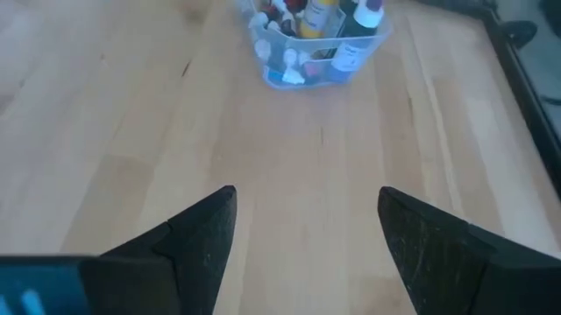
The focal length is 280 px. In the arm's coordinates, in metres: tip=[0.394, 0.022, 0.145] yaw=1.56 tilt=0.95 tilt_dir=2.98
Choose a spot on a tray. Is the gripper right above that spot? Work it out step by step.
Tray: at (320, 44)
Spot straight below the gripper: (254, 277)
Gap right in the picture ≈ 0.043 m
Gap up in the picture ≈ 0.203 m
Picture right, in the arm's axes = (cos(yaw), sin(yaw)) = (cos(1.56), sin(1.56)) = (0.011, 1.000)
Picture up, in the arm's axes = (-sin(yaw), cos(yaw)) = (-1.000, 0.011)
Move = gap right × picture right + gap up × picture up = 0.043 × (0.011, 1.000) + 0.203 × (-1.000, 0.011) = (-0.203, 0.045) m
New position = tip + move = (0.394, 0.022) + (-0.203, 0.045) = (0.191, 0.067) m
Distance to move = √((-0.203)² + 0.045²) = 0.208 m
Lined up (within 0.02 m)? 0.208 ≥ 0.02, so no
